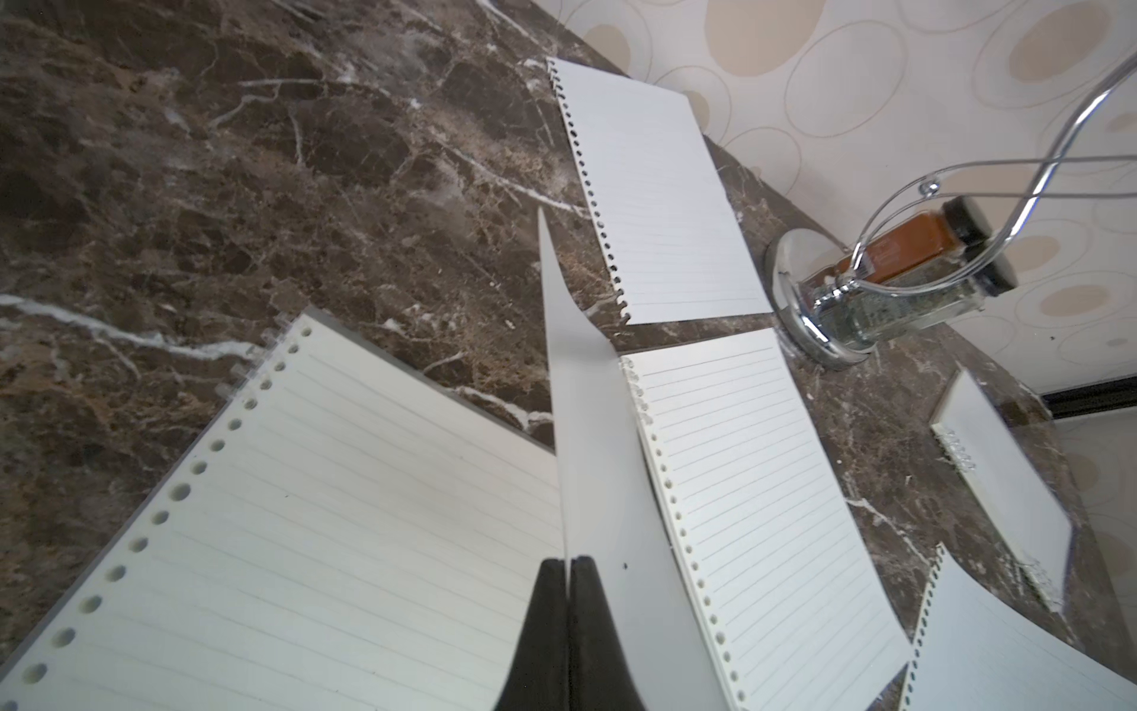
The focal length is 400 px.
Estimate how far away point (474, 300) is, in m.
0.249
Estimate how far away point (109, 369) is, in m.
0.165
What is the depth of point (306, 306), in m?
0.206
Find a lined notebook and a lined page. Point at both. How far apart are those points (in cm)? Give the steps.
Lined notebook: pixel (681, 265), depth: about 34.6 cm
Lined page: pixel (807, 643), depth: about 26.6 cm
Gap across the image: about 26.1 cm
Depth gap = 34.6 - 26.6 = 8.0 cm
Distance = sqrt(gap across the image^2 + depth gap^2) = sqrt(26.1^2 + 8.0^2) = 27.3 cm
